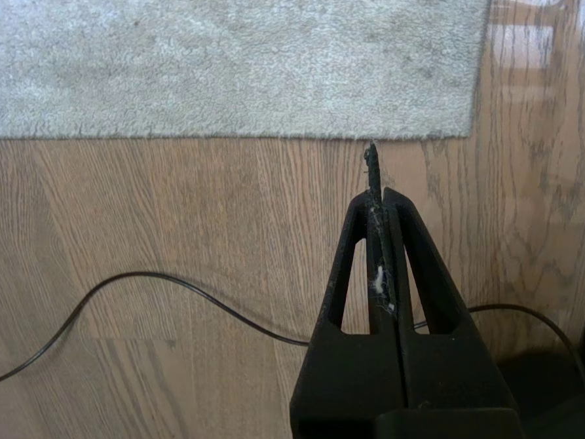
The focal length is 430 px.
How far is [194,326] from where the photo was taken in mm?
583

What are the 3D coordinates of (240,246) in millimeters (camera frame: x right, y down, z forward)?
(-60, 32, 524)

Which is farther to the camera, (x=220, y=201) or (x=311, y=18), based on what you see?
(x=220, y=201)

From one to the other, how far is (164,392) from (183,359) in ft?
0.243

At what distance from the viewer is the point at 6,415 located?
0.706 metres

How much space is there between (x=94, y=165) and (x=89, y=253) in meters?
0.119

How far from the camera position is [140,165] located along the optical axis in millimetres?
500

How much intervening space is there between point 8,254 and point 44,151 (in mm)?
160

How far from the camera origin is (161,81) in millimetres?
450

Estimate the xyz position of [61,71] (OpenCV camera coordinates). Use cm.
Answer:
(-23.2, -15.0, 46.4)

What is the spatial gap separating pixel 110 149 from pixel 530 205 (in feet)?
1.557

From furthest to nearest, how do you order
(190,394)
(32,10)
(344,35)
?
1. (190,394)
2. (32,10)
3. (344,35)

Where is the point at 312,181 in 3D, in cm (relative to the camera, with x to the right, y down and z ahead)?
(2.4, -4.2, 48.1)

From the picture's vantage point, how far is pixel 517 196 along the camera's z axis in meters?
0.454

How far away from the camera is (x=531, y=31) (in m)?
0.388

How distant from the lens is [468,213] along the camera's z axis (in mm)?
470

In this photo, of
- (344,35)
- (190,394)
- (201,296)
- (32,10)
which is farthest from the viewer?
(190,394)

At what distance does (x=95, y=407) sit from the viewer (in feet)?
2.202

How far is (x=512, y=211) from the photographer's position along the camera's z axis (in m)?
0.462

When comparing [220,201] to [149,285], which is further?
[149,285]

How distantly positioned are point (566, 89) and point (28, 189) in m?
0.606

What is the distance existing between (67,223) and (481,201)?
49.0 centimetres

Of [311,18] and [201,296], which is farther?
[201,296]
